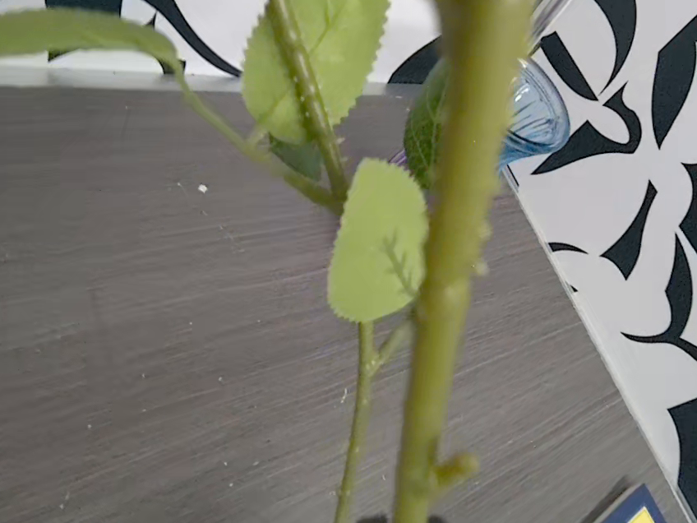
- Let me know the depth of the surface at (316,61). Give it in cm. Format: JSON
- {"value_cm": 12.6}
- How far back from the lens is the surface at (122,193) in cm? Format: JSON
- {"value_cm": 47.1}
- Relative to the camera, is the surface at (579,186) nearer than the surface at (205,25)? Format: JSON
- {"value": false}
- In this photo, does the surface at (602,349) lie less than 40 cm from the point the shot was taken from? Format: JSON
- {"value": false}
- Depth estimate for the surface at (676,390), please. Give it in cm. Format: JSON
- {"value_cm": 62.0}
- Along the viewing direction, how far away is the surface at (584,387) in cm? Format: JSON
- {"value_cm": 59.0}
